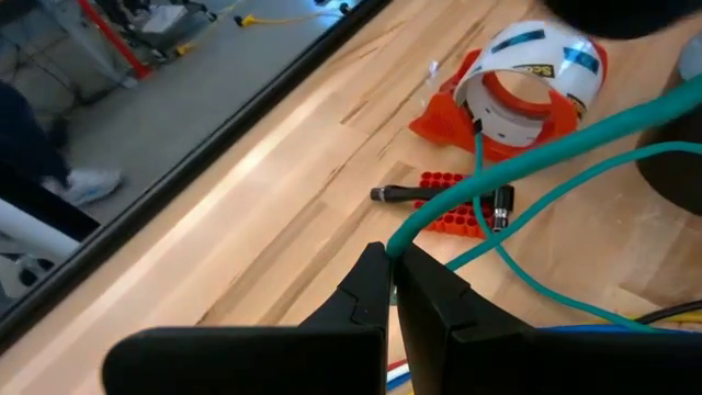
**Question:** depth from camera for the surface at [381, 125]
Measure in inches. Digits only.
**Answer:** 13.7

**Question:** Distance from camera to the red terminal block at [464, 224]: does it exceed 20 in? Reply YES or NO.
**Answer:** NO

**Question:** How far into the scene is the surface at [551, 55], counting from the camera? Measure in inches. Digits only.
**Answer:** 8.3

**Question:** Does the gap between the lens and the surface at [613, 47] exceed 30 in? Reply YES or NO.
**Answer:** NO

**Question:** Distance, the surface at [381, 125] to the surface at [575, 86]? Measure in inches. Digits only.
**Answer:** 6.9

